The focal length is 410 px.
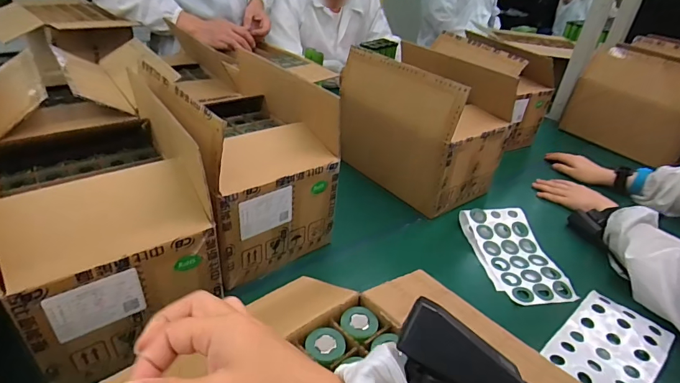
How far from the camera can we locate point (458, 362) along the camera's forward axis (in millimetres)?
224

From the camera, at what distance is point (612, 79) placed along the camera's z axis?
1053 mm

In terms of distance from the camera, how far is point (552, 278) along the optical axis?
625 mm

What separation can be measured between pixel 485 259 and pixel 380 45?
2.580 feet

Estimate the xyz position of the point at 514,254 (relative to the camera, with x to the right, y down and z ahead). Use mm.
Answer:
(289, 104, 671)

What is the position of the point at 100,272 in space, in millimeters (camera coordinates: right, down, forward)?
(-229, 77, 388)

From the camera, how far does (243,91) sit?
29.02 inches

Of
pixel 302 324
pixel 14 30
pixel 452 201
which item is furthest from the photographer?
pixel 14 30

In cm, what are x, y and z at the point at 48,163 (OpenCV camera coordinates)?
(-38.2, -3.6, 53.2)

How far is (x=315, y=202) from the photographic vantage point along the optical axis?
0.595 meters

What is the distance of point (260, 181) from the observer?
52.3cm

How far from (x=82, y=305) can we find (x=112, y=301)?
0.085 ft

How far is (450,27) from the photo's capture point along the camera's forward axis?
1588mm

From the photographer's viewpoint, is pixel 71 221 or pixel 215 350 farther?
pixel 71 221

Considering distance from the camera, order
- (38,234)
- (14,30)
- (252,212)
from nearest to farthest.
1. (38,234)
2. (252,212)
3. (14,30)

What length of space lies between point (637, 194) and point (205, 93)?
0.868m

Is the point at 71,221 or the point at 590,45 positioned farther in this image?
the point at 590,45

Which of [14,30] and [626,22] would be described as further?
[626,22]

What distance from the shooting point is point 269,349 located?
0.208 meters

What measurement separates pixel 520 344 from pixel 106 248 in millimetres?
401

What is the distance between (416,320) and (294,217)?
0.370m

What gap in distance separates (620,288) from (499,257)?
18.6 cm

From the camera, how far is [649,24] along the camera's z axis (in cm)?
118.3
